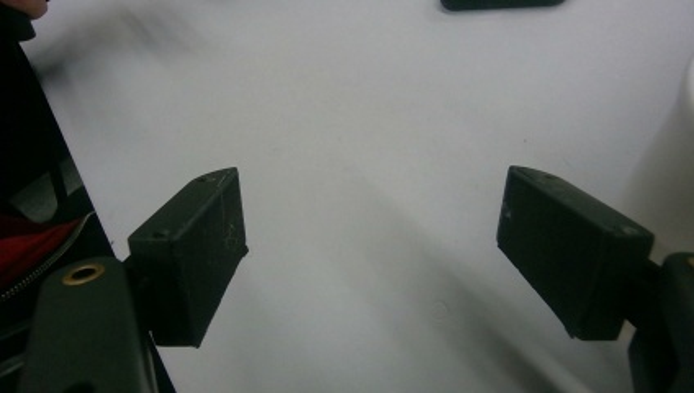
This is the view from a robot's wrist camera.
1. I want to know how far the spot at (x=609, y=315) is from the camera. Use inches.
Around 2.9 in
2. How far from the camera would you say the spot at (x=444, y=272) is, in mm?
Around 142 mm
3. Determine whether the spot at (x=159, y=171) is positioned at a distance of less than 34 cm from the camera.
Yes
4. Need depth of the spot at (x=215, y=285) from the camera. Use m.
Around 0.082 m
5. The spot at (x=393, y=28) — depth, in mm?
Around 237 mm
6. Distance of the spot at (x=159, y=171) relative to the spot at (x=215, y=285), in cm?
Around 16.7 cm
